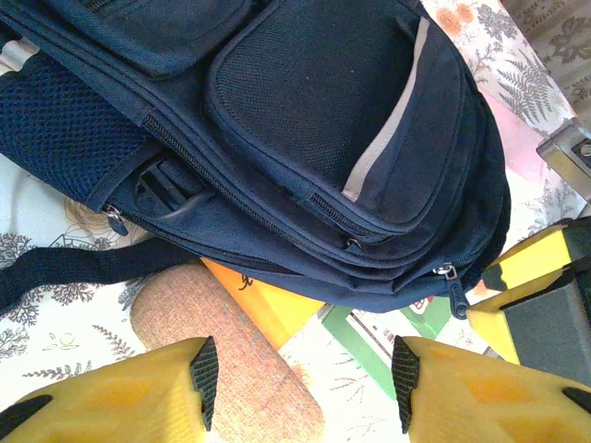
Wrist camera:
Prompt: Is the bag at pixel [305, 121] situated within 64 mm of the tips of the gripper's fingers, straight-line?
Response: No

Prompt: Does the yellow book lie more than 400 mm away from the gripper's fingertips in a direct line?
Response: No

